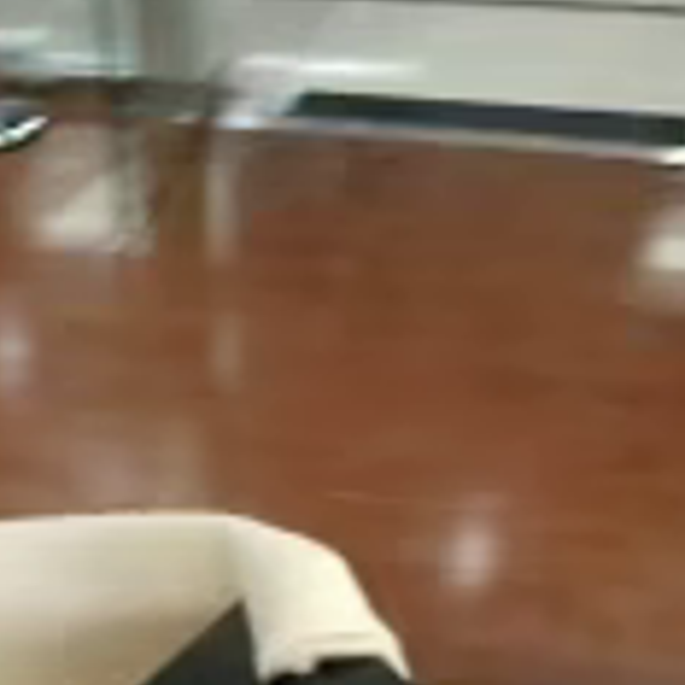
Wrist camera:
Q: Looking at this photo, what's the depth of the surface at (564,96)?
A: 2.28m
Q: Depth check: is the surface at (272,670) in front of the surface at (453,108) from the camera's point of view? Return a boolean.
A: true
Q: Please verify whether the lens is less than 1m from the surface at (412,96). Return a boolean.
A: false
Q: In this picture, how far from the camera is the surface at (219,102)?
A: 2.38m
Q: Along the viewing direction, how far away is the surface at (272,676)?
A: 0.17m
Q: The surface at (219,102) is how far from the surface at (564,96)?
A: 0.60m
